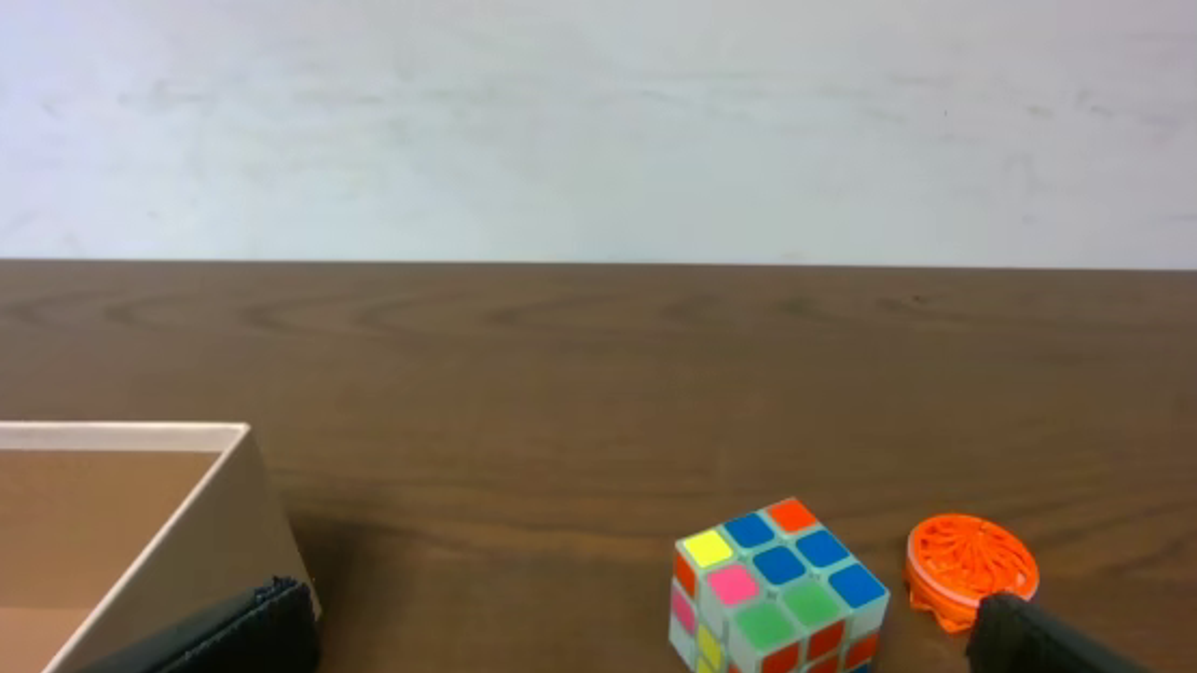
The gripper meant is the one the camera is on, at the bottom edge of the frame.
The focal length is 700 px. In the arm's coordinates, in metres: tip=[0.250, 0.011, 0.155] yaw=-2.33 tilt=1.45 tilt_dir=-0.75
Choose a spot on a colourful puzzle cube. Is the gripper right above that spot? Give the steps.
Colourful puzzle cube: pixel (779, 602)
Going straight down, the gripper lands: below the picture
Gap right in the picture: about 0.041 m
Gap up in the picture: about 0.099 m
Picture right, in the arm's axes = (cos(yaw), sin(yaw)) = (cos(-2.33), sin(-2.33)) = (-0.688, -0.725)
Picture up, in the arm's axes = (-sin(yaw), cos(yaw)) = (0.725, -0.688)
Move = gap right * picture right + gap up * picture up = 0.041 * (-0.688, -0.725) + 0.099 * (0.725, -0.688) = (0.044, -0.098) m
Target = tip + move = (0.250, 0.011) + (0.044, -0.098) = (0.294, -0.087) m
Length of the move = sqrt(0.044^2 + (-0.098)^2) = 0.107 m
Lined up (within 0.02 m)? 0.107 >= 0.02, so no
